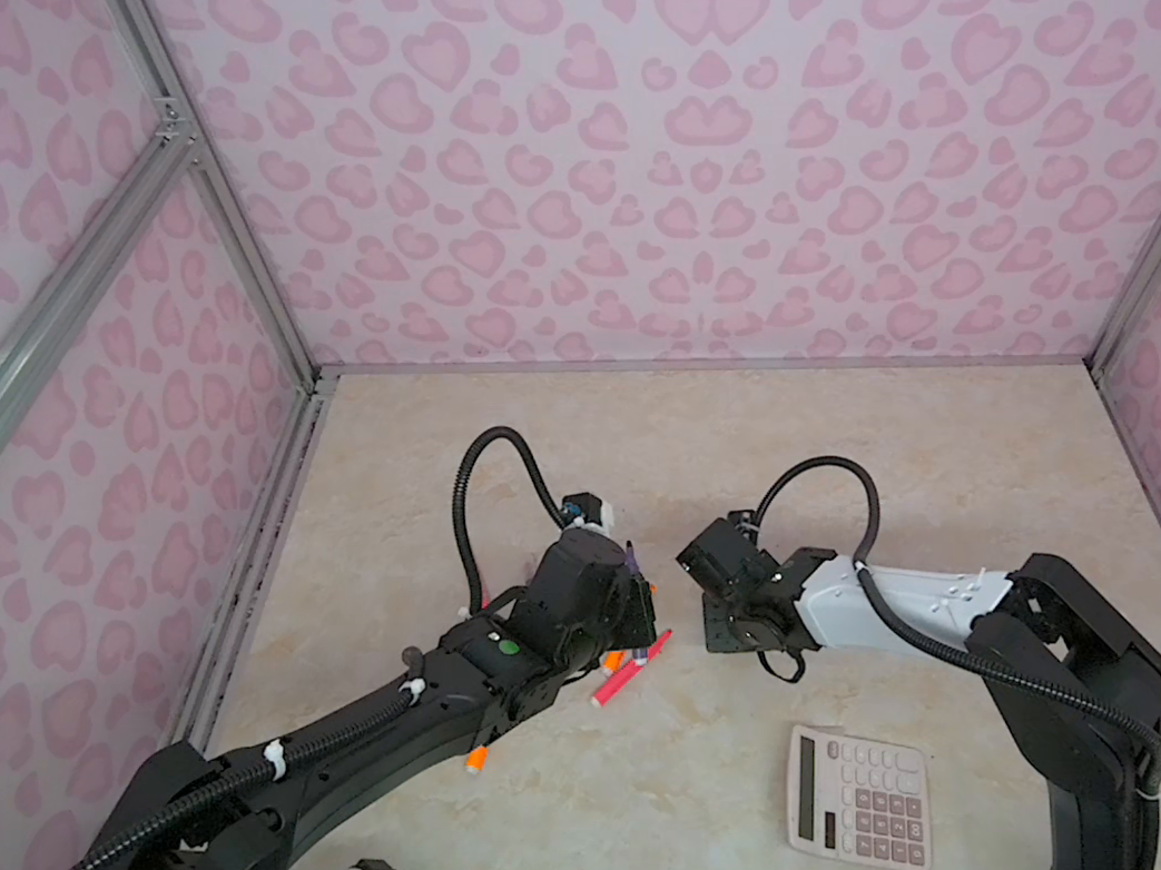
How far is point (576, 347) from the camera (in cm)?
125.2
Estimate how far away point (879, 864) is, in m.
0.789
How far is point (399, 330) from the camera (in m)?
1.219
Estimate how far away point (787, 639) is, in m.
0.698
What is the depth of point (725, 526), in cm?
77.3
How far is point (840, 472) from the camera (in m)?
0.834
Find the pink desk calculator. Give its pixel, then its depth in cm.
(854, 798), 82.3 cm
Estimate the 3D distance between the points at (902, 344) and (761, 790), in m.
0.692
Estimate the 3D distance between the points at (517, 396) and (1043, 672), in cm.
85.5
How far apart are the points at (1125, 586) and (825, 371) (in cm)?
48.0
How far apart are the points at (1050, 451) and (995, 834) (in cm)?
52.8
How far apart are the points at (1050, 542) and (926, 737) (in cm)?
31.9
